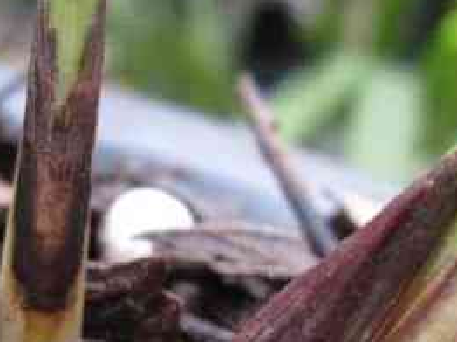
The range from the camera to the thin brown stick located at 285,168 is 8.9 cm.
